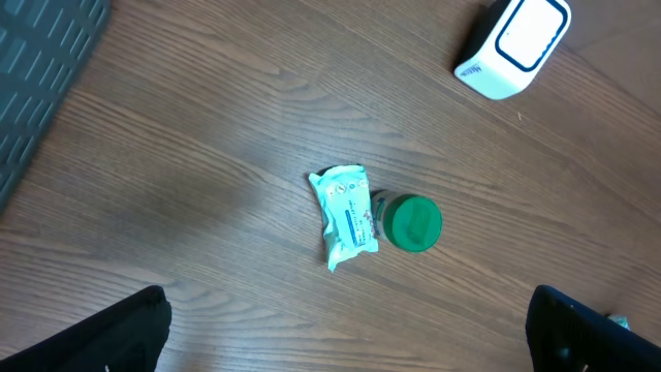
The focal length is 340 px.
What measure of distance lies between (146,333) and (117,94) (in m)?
0.372

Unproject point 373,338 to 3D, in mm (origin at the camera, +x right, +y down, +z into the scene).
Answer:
(59, 214, 472)

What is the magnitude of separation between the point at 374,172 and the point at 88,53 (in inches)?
13.81

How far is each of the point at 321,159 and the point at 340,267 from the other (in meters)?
0.146

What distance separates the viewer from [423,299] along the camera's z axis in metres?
0.491

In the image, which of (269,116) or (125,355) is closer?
(125,355)

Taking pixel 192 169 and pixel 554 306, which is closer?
pixel 554 306

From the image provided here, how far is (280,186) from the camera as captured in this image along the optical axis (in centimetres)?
42.4

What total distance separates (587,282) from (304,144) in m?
0.550

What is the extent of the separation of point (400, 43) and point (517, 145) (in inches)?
9.64

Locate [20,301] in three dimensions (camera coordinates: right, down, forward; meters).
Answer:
(-0.333, 0.122, 0.356)

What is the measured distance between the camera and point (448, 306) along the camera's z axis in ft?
1.653

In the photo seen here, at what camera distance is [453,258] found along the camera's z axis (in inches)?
19.73

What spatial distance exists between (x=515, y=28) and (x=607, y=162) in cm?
33.3

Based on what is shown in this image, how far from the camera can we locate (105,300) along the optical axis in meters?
0.378

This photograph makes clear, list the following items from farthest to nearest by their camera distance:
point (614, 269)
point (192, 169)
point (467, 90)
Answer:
point (614, 269) > point (467, 90) > point (192, 169)

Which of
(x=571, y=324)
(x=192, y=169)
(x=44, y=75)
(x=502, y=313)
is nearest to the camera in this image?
(x=571, y=324)

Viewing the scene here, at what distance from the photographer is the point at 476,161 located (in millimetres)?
502

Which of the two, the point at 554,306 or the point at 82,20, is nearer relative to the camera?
the point at 554,306

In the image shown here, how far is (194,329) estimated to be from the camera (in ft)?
1.331

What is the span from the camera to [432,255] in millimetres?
491

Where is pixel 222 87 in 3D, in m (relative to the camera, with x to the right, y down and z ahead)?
(-0.130, -0.118, 0.398)

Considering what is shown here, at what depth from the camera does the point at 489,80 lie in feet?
1.499
